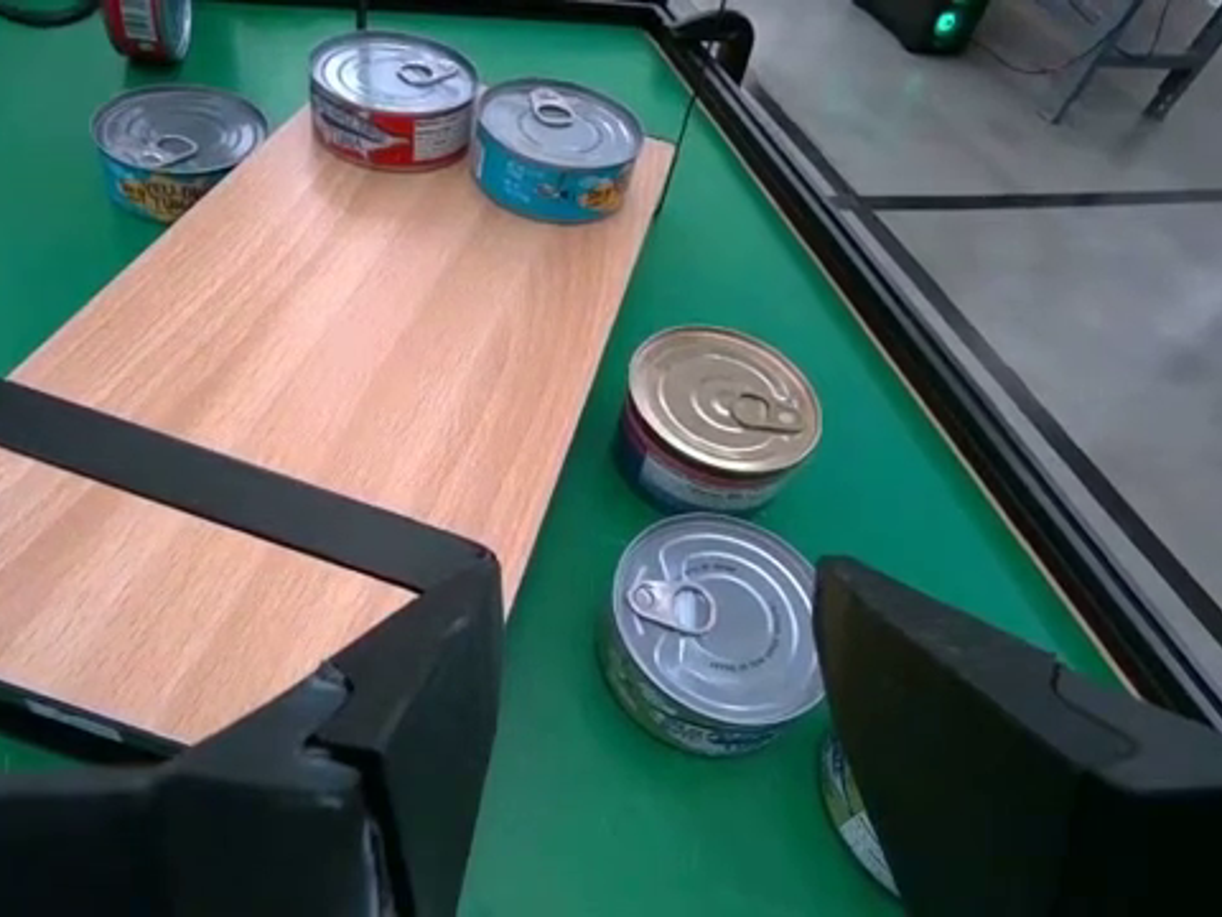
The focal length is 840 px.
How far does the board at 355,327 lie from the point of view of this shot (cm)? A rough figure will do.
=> approx. 34 cm
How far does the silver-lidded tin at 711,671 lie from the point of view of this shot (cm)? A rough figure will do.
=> approx. 29 cm
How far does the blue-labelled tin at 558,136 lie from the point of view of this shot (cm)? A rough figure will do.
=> approx. 41 cm
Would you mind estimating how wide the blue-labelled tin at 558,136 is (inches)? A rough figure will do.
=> approx. 3 in
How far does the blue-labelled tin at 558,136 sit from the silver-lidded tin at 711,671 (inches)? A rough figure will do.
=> approx. 11 in
